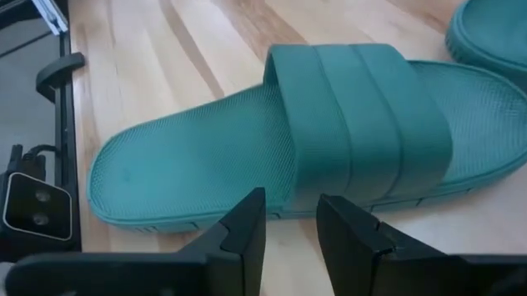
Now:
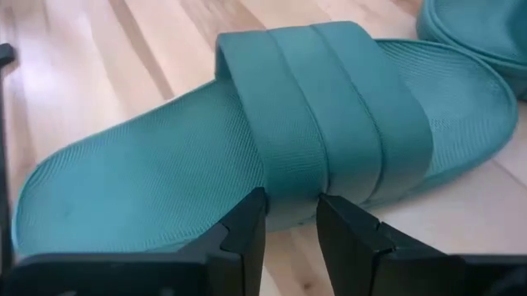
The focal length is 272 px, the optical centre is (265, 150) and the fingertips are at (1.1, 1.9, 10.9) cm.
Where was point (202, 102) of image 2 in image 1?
[249, 100]
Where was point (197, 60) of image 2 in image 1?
[245, 66]
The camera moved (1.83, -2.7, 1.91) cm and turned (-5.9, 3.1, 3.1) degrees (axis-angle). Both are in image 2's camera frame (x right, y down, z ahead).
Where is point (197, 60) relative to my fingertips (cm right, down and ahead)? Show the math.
In image 1: (245, 66)
Lens distortion: small
With the camera's turn undone = (245, 66) rotated by (5.9, -3.1, -3.1) degrees = (224, 35)
Disparity in x = 224 - 197 = 27 px
Pixels from centre = 224 - 265 = -41 px
Depth = (focal length × move right - pixels from centre × move ahead) / disparity = (272 × 1.83 - (-41) × 1.91) / 27 = (497.76 - (-78.31)) / 27 = 576.07 / 27 = 21.3 cm
Right of the camera = (x - centre x) × depth / focal length = (197 - 265) × 21.3 / 272 = -5.3 cm
Down from the camera = (y - centre y) × depth / focal length = (60 - 150) × 21.3 / 272 = -7.0 cm
Offset = (right, down, depth) - fingertips = (-5.3, -7.0, 21.3) - (1.1, 1.9, 10.9) = (-6.4, -8.9, 10.4) cm
Would the fingertips close on that exact spot? no
